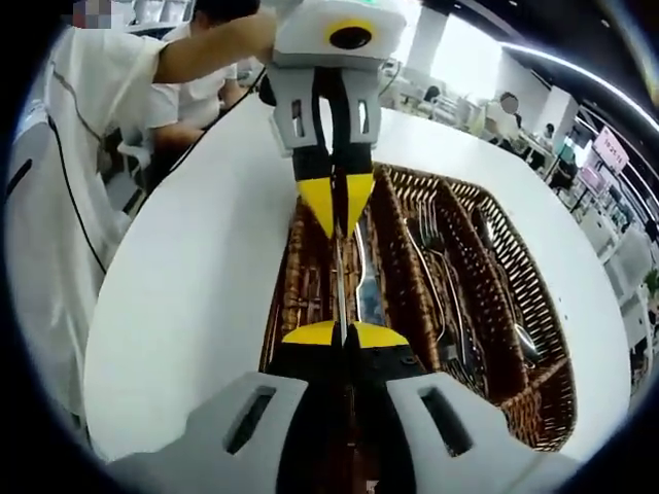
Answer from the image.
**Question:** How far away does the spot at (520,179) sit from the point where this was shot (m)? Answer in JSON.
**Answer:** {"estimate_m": 0.515}

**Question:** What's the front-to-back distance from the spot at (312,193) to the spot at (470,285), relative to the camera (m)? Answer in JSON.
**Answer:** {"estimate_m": 0.041}

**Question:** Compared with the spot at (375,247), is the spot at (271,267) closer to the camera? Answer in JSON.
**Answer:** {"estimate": true}

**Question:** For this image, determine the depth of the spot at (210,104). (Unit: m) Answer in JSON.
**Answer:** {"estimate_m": 0.637}

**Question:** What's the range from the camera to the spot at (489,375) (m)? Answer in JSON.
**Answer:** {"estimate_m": 0.123}

